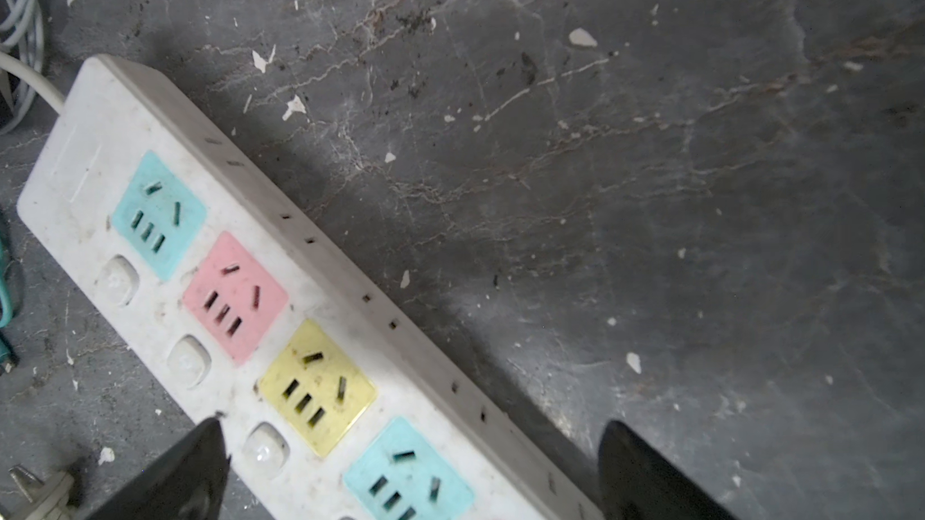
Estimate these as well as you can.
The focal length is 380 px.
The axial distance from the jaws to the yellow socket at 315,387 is 28 millimetres.
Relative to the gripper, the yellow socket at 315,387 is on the left.
